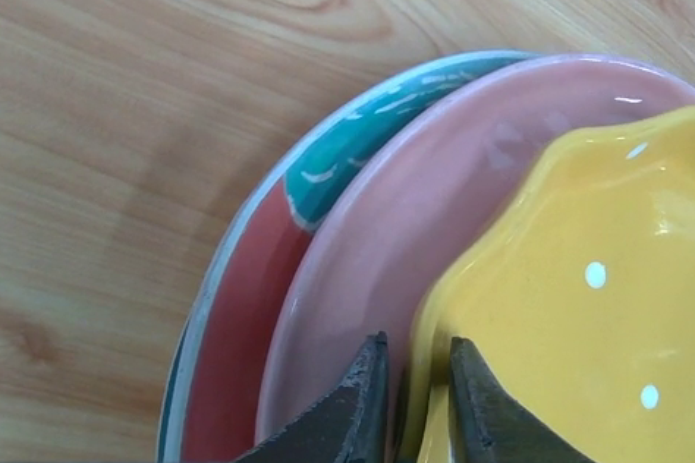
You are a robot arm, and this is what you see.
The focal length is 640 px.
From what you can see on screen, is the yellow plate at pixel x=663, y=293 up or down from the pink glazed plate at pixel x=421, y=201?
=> Down.
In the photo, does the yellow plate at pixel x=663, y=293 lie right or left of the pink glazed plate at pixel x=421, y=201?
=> Right.
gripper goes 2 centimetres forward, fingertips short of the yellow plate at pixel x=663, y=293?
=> Yes.
